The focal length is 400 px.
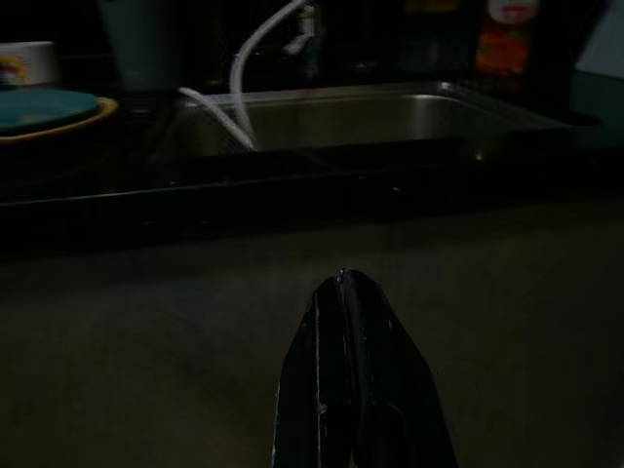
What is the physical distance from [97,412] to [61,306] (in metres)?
0.17

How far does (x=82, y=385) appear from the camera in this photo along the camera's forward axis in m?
0.44

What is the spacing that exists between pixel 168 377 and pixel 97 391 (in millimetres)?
80

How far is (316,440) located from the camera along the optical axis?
0.06 meters

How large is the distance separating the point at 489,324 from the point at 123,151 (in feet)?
1.58

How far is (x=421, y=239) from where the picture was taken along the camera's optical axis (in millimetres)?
412

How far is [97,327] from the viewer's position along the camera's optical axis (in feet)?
1.32

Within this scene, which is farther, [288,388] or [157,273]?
[157,273]

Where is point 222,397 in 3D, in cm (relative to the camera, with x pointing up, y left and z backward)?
(-21.0, 10.9, -48.5)

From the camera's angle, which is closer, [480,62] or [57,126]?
[57,126]

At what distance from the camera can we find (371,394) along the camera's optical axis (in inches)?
2.65

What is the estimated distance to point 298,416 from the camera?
0.07 meters

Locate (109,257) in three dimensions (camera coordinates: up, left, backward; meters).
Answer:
(-0.029, 0.185, -0.362)

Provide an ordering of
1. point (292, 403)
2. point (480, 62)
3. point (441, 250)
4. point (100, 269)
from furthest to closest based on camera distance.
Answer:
point (480, 62) → point (441, 250) → point (100, 269) → point (292, 403)

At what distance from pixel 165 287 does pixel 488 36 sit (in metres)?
0.68

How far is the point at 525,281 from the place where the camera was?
47.0cm

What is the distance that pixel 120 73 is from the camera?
26.43 inches

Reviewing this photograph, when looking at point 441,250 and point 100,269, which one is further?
point 441,250

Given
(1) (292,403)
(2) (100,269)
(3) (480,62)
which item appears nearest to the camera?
(1) (292,403)

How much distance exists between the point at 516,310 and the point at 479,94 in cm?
37.9

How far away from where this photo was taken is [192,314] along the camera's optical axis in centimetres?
41.2

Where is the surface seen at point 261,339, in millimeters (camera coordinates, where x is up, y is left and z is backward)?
(-128, 56, -447)

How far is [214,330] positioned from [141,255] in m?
0.12
